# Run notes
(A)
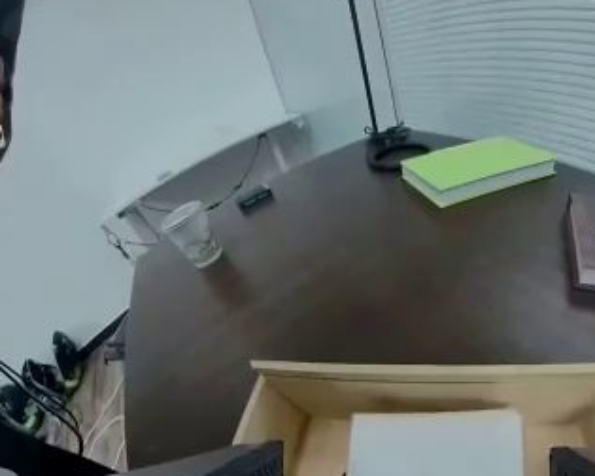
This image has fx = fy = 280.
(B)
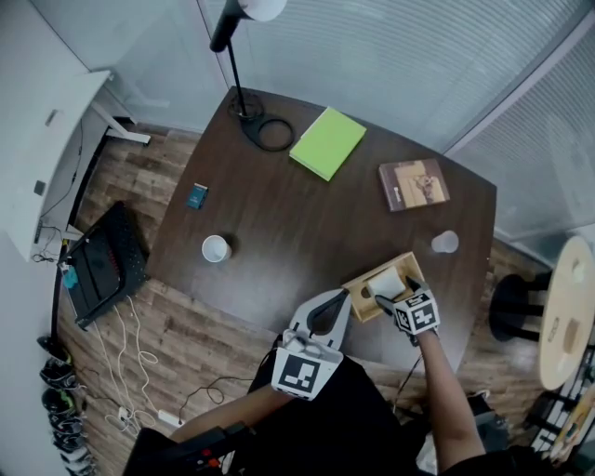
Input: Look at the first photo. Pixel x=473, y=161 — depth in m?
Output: Roughly 0.419m.
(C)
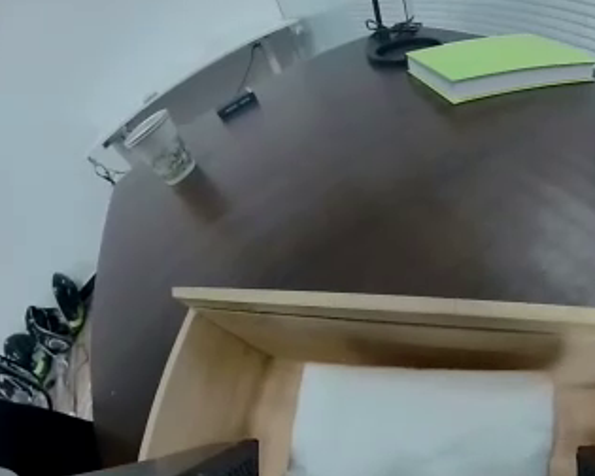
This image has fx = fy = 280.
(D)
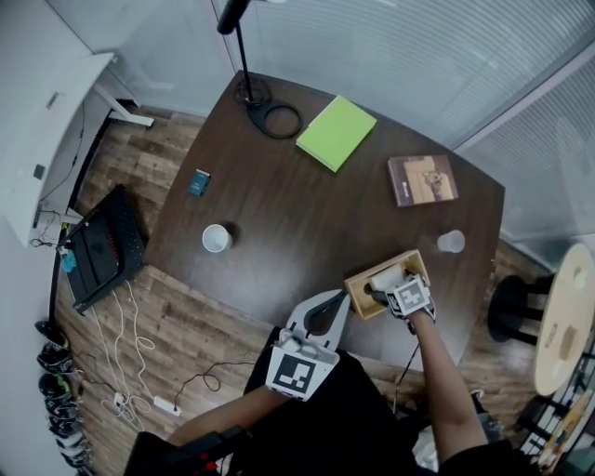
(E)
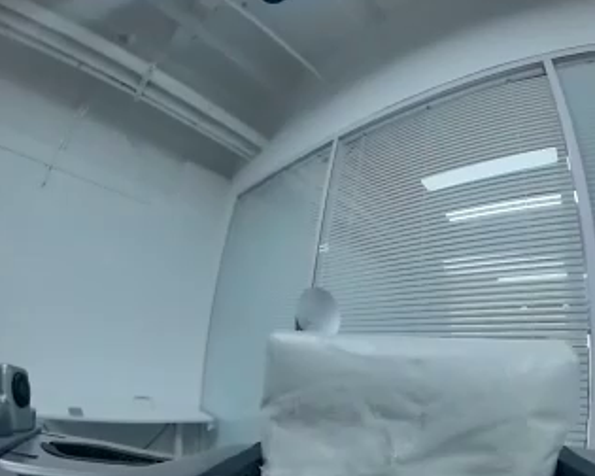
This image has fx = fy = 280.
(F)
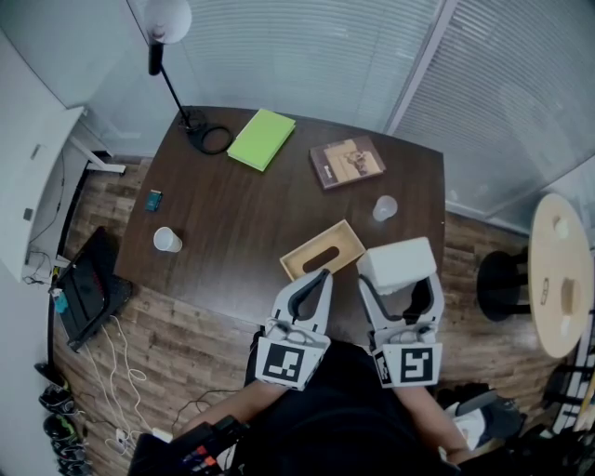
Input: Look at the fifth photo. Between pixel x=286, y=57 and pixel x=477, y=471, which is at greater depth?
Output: Pixel x=286, y=57.
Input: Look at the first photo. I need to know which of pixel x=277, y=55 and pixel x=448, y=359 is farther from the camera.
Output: Pixel x=277, y=55.
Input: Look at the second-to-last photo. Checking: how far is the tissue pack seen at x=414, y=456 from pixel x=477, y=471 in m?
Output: Roughly 0.016m.
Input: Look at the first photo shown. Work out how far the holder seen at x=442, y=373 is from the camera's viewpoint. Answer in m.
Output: Roughly 0.119m.
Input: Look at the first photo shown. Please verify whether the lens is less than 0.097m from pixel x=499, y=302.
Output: No.
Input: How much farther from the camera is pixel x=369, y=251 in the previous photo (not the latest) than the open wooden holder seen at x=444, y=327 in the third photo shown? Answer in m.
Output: 0.984m.
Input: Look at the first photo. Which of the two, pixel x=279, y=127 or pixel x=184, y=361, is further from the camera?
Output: Pixel x=279, y=127.
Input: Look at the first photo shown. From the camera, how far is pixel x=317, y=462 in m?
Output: Roughly 0.174m.
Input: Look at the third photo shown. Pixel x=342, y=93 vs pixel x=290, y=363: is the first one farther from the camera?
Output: Yes.
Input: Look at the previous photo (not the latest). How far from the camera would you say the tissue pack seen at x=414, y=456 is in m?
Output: Roughly 0.049m.
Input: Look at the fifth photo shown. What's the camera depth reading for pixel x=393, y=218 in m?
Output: Roughly 1.034m.
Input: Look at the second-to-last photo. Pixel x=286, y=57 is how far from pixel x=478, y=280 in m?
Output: Roughly 2.401m.
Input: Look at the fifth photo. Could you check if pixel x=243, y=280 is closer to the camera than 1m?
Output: No.
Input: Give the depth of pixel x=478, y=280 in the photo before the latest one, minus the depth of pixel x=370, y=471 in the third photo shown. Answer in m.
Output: 0.612m.
